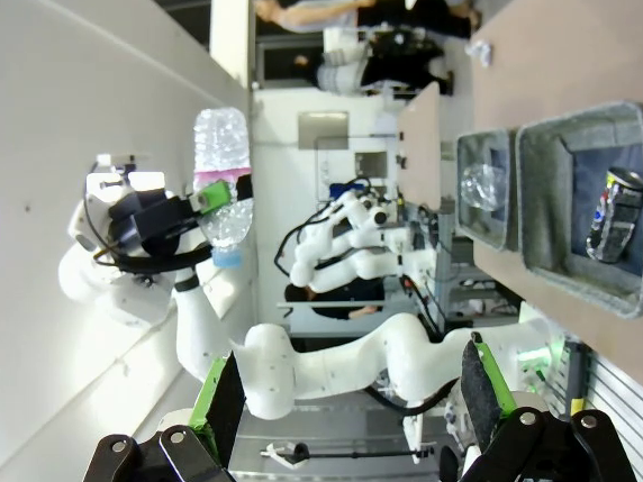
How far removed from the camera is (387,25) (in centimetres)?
291.3

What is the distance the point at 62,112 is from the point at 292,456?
7.207ft

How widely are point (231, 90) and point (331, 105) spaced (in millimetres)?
1622

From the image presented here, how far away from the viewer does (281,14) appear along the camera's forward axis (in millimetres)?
2851

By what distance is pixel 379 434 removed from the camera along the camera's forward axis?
3.694 metres

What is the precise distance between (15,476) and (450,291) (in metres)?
2.238

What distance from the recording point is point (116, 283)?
1.721 ft

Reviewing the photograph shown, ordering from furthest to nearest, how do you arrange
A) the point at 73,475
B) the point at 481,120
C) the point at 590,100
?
the point at 73,475
the point at 481,120
the point at 590,100

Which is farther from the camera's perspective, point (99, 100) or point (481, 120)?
point (99, 100)

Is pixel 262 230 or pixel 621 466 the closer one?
pixel 621 466

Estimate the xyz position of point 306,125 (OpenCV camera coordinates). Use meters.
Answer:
(-0.231, -1.744, 6.038)

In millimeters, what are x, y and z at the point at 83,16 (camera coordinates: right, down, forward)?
(-1397, -1326, 1873)

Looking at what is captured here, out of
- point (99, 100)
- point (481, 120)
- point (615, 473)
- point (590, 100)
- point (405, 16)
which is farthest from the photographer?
point (405, 16)

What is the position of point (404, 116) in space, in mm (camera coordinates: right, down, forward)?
(514, -782, 2460)

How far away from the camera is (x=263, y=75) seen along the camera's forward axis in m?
5.927

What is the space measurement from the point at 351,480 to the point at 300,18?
3.815m

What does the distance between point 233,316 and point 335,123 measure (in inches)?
126.96

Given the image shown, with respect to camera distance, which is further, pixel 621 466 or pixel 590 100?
pixel 590 100

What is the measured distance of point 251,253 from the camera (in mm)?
5830

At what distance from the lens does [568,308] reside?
0.568m

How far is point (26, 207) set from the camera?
1575 millimetres

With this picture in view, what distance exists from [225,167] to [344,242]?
1.656 m

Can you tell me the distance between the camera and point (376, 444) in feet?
11.852
